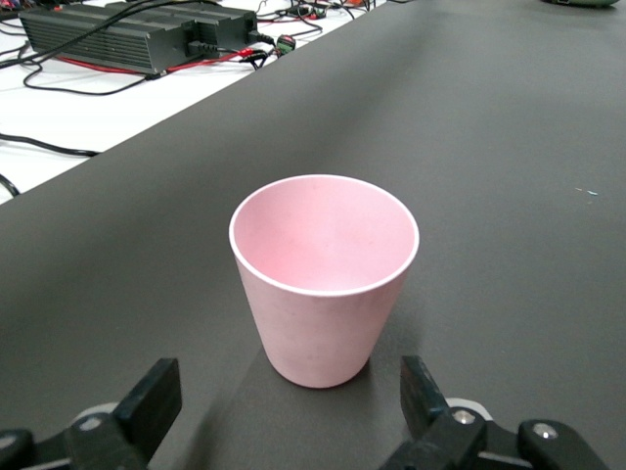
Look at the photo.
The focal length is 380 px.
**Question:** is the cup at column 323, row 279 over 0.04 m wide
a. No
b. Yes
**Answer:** b

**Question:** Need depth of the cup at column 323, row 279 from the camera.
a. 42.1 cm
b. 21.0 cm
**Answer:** b

